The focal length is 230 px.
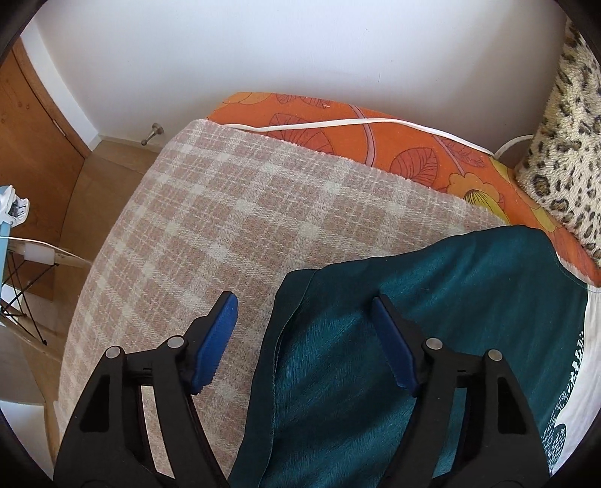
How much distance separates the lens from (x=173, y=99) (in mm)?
391

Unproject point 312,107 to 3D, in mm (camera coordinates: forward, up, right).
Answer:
(211, 133, 11)

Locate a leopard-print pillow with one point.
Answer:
(564,150)

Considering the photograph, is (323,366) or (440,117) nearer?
(323,366)

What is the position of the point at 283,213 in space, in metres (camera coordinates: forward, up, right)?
(0.155, 0.016, -0.012)

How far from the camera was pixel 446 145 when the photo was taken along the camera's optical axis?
0.18m

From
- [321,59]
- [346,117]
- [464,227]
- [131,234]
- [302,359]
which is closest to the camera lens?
[302,359]

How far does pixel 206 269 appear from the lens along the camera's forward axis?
0.14 metres

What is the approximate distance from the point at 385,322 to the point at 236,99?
277mm

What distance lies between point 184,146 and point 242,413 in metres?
0.23

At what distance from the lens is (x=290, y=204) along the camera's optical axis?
15.8 centimetres

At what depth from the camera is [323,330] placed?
0.10 m

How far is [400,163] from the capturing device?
0.17 m

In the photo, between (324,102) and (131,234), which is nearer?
(131,234)

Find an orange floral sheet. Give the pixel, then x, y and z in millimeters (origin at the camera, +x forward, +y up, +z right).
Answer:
(376, 146), at (178, 76, 62)

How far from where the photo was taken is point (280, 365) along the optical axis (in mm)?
98

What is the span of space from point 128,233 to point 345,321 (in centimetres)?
18.6

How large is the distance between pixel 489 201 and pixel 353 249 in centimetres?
13.7

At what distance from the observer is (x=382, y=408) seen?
0.09 m
